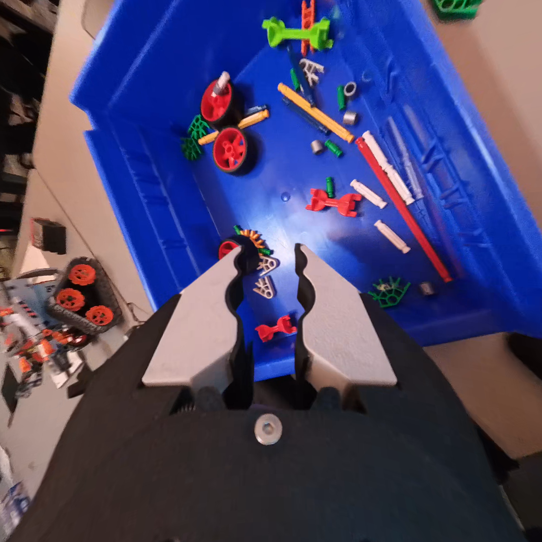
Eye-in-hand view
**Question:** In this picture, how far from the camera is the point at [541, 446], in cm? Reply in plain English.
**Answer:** From the lens, the point at [541, 446] is about 16.4 centimeters away.

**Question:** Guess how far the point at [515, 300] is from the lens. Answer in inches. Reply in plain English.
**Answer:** From where the picture was taken, the point at [515, 300] is about 4.1 inches away.

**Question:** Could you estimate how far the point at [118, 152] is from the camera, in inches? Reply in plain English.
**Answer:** The point at [118, 152] lies at roughly 8.1 inches from the camera.

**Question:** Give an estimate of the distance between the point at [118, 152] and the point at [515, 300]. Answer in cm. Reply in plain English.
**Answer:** The 3D distance between the point at [118, 152] and the point at [515, 300] comes to 29.5 centimeters.

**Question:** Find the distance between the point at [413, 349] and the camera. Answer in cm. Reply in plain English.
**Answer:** The depth of the point at [413, 349] is 7.1 centimeters.

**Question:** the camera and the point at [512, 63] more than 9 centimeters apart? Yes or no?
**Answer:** yes

